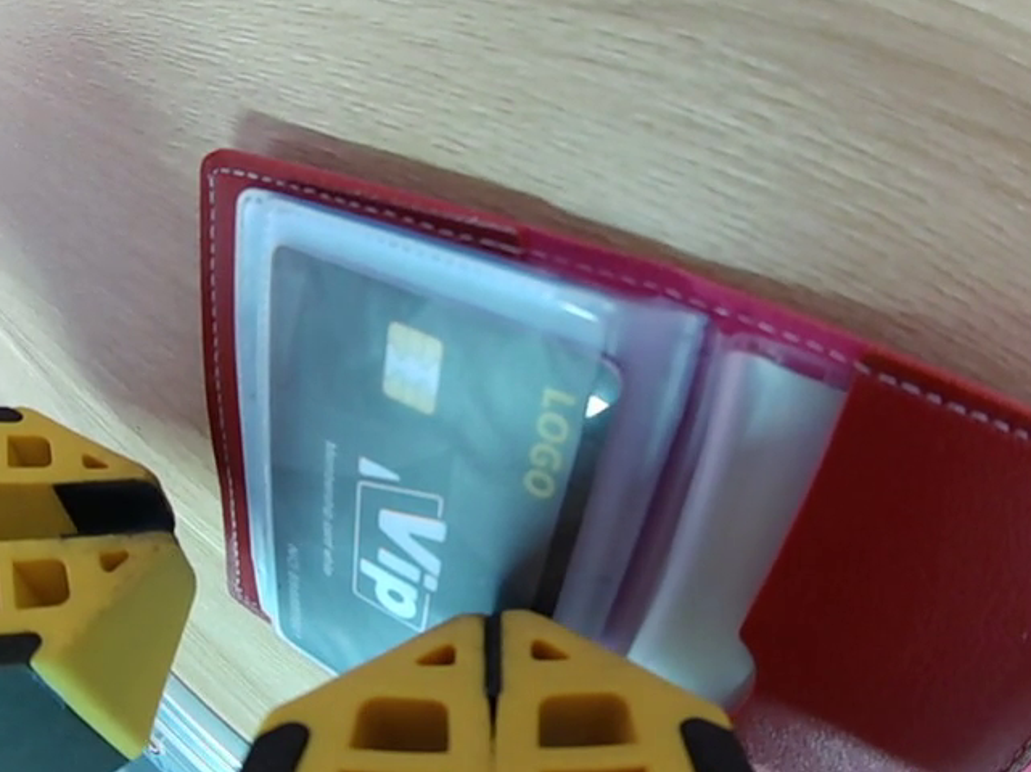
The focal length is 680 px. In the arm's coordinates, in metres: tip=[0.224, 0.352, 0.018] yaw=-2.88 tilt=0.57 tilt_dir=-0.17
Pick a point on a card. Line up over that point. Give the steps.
Card: at (415, 475)
Going straight down, the gripper lands at: (543, 594)
Error right in the picture ≈ -0.017 m
Error up in the picture ≈ 0.022 m
Picture right, in the arm's axes = (cos(yaw), sin(yaw)) = (cos(-2.88), sin(-2.88)) = (-0.966, -0.259)
Picture up, in the arm's axes = (-sin(yaw), cos(yaw)) = (0.259, -0.966)
Move = error right × picture right + error up × picture up = -0.017 × (-0.966, -0.259) + 0.022 × (0.259, -0.966) = (0.022, -0.017) m
Target = tip + move = (0.224, 0.352) + (0.022, -0.017) = (0.246, 0.335) m
Length of the move = √(0.022² + (-0.017)²) = 0.028 m
Lined up to begin with (within 0.02 m)? 0.028 ≥ 0.02, so no
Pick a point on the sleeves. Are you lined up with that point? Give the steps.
Sleeves: at (657, 446)
Going straight down, the gripper lands at: (543, 594)
Error right in the picture ≈ 0.017 m
Error up in the picture ≈ 0.034 m
Picture right, in the arm's axes = (cos(yaw), sin(yaw)) = (cos(-2.88), sin(-2.88)) = (-0.966, -0.259)
Picture up, in the arm's axes = (-sin(yaw), cos(yaw)) = (0.259, -0.966)
Move = error right × picture right + error up × picture up = 0.017 × (-0.966, -0.259) + 0.034 × (0.259, -0.966) = (-0.008, -0.037) m
Target = tip + move = (0.224, 0.352) + (-0.008, -0.037) = (0.216, 0.315) m
Length of the move = √((-0.008)² + (-0.037)²) = 0.038 m
Lined up (within 0.02 m)? 0.038 ≥ 0.02, so no
